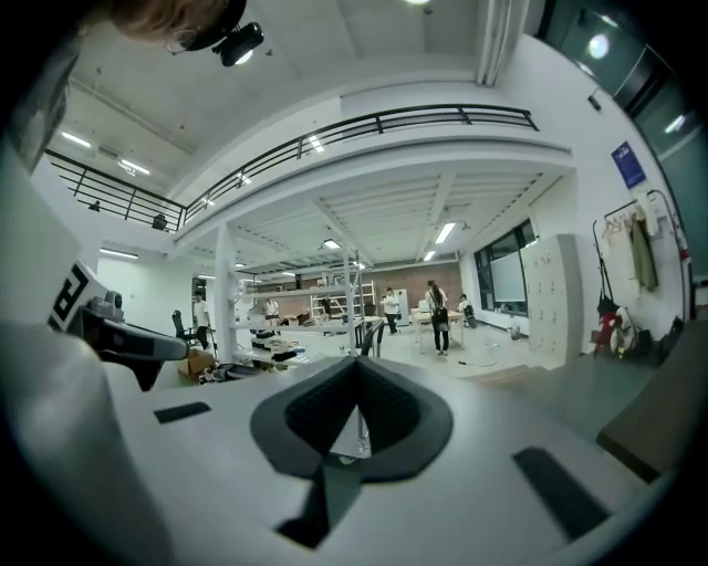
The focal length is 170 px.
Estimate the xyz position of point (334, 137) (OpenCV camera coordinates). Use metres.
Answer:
(-0.344, -2.144, 2.097)

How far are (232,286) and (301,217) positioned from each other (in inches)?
67.89

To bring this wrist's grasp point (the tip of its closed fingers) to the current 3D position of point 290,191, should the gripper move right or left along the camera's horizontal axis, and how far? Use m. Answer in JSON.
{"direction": "left", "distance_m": 0.839}

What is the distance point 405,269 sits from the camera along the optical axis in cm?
566.8

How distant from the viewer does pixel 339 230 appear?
3257 millimetres

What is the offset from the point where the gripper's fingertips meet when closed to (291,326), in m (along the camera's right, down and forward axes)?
(-0.770, 0.522, 1.756)

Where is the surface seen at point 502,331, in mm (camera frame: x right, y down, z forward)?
(3857, 1408, 3499)

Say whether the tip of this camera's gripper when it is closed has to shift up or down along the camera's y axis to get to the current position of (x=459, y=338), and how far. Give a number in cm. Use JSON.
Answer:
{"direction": "down", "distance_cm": 148.6}

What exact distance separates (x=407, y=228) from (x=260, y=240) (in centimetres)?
351.5

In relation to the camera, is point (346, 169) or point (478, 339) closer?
point (346, 169)

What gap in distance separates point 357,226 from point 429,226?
163.5 cm

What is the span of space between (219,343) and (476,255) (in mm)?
6952

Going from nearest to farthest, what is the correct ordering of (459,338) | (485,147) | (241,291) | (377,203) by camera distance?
1. (485,147)
2. (241,291)
3. (377,203)
4. (459,338)

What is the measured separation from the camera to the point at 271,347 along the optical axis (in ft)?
6.587

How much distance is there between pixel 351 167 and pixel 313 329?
1.884 metres

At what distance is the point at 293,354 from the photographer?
1.987 m

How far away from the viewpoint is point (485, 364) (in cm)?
212.9

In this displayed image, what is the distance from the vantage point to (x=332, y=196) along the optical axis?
245.2cm

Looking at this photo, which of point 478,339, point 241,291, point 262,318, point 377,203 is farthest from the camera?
point 478,339

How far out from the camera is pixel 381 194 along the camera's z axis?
2.486 metres

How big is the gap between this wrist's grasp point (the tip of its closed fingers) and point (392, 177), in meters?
2.073

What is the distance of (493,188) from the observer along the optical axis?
7.190ft

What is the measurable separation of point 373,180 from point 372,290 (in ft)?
14.522

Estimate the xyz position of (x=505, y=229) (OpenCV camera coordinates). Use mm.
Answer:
(3534, -1167, 3150)

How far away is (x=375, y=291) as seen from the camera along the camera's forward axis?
5909 mm

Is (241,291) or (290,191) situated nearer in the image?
(290,191)
